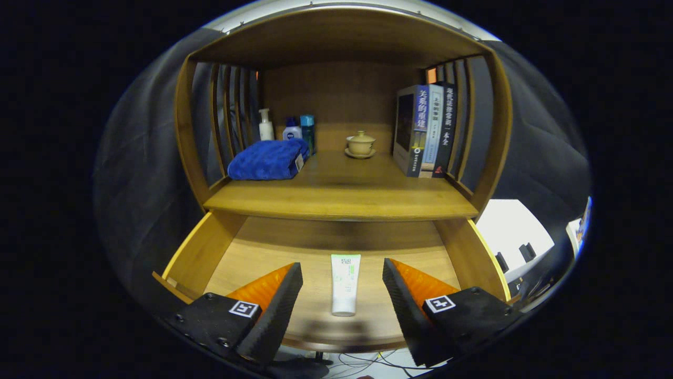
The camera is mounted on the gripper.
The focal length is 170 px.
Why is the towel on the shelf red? It isn't red; it's blue.
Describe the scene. A two-jawed gripper faces a wooden shelf unit in a wide fisheye view. The upper shelf holds a blue towel, some bottles, a lidded cup and a few books. A pale tube is in the lower part, between the gripper's jaws.
In this image, is the folded blue towel at pixel [268, 160] over 20 cm away from the camera? Yes
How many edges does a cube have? 12 edges
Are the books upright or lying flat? The books are standing upright.
I'm trying to tell which is farther from the camera, the point at [346, 175] or the point at pixel [202, 250]. Answer in a sentence. From the camera's viewpoint, the farther of the point at [346, 175] and the point at pixel [202, 250] is the point at [346, 175].
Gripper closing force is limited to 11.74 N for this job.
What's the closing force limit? 11.74 N
